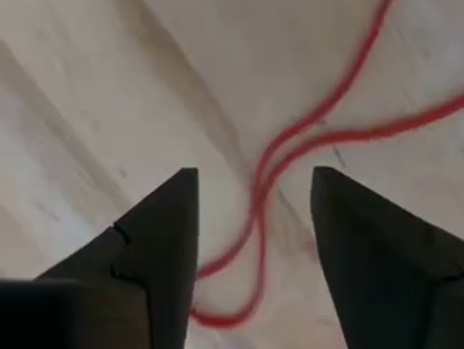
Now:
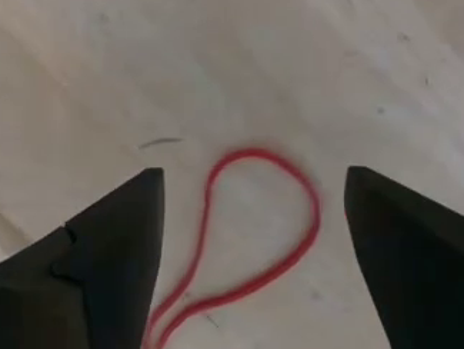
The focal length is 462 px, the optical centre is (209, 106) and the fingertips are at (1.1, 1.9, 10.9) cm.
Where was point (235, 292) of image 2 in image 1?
[378, 130]
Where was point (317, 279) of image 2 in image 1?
out of view
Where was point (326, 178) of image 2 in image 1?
out of view
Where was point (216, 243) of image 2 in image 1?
[374, 71]
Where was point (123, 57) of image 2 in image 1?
out of view
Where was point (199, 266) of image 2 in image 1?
[343, 98]
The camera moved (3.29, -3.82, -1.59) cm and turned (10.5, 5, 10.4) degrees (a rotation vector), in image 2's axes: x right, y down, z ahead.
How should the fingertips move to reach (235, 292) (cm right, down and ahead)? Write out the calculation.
Match in image 1: (378, 130)
Lens distortion: small
With the camera's turn undone = (378, 130) rotated by (-10.5, -5, -10.4) degrees = (346, 187)
Disparity in x = 346 − 235 = 111 px
Pixels from centre = 346 − 209 = 137 px
Depth = (focal length × move right − pixels from centre × move ahead) ÷ disparity = (462 × 3.29 − 137 × (-1.59)) ÷ 111 = (1519.98 − (-217.83)) ÷ 111 = 1737.81 ÷ 111 = 15.7 cm
Right of the camera = (x − centre x) × depth ÷ focal length = (235 − 209) × 15.7 ÷ 462 = 0.9 cm
Down from the camera = (y − centre y) × depth ÷ focal length = (292 − 106) × 15.7 ÷ 462 = 6.3 cm
Offset = (right, down, depth) − fingertips = (0.9, 6.3, 15.7) − (1.1, 1.9, 10.9) = (-0.2, 4.4, 4.8) cm
Is that point where the fingertips would close? no
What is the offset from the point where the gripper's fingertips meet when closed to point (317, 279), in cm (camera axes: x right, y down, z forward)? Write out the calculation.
Match in image 1: out of view, so can't triangulate
Depth by eye ≈ 15.4 cm
Right of the camera = (x − centre x) × depth ÷ focal length = (317 − 209) × 15.4 ÷ 462 = 3.6 cm
Down from the camera = (y − centre y) × depth ÷ focal length = (279 − 106) × 15.4 ÷ 462 = 5.8 cm
Offset = (right, down, depth) − fingertips = (3.6, 5.8, 15.4) − (1.1, 1.9, 10.9) = (2.5, 3.9, 4.5) cm
Is that point where the fingertips would close? no
